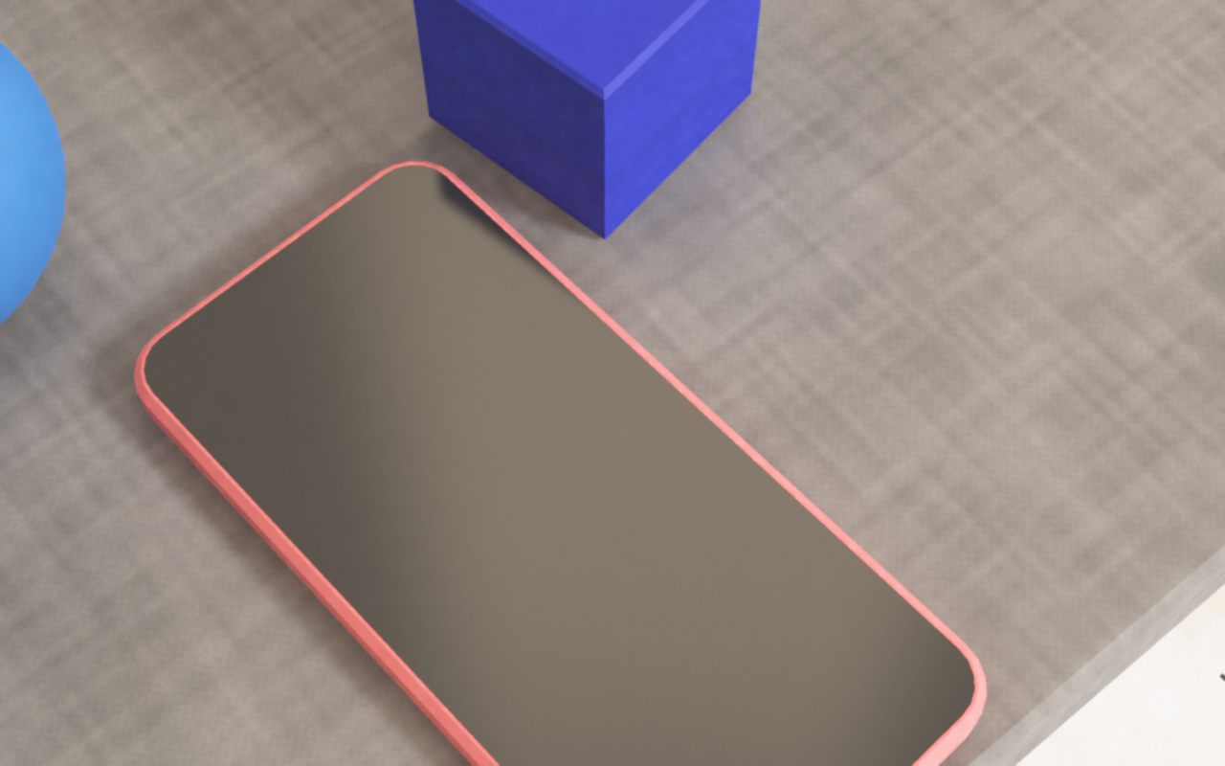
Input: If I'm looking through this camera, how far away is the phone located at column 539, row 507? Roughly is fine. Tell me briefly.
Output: Looks like 31 cm.
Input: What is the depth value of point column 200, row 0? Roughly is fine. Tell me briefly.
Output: About 37 cm from the camera.
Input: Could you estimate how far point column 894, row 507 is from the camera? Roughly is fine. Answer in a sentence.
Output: The depth is 32 cm.
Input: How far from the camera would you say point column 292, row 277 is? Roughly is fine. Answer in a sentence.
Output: The camera is 33 cm from point column 292, row 277.
